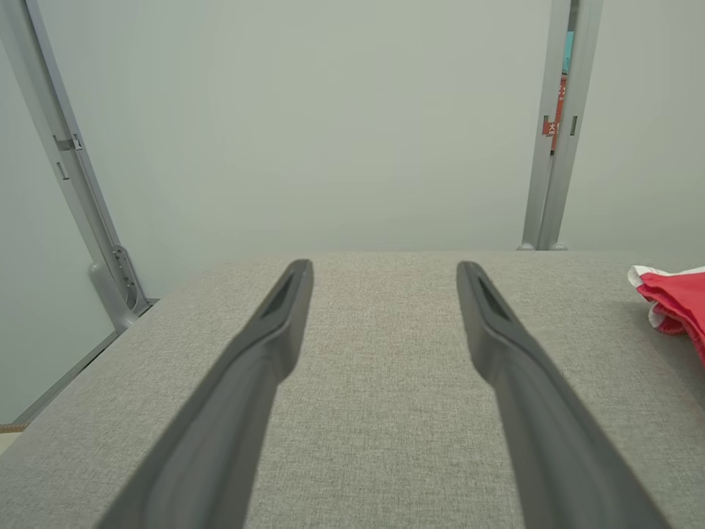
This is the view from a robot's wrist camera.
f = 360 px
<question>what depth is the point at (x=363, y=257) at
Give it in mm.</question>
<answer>roughly 480 millimeters</answer>
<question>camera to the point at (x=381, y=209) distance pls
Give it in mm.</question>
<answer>roughly 764 millimeters</answer>
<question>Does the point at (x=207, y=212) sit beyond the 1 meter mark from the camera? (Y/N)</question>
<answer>N</answer>
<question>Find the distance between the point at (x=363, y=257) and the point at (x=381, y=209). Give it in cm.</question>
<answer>roughly 30.8 centimeters</answer>
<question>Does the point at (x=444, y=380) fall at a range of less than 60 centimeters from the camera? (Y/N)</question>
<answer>Y</answer>
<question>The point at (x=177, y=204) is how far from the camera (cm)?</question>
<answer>roughly 83.4 centimeters</answer>
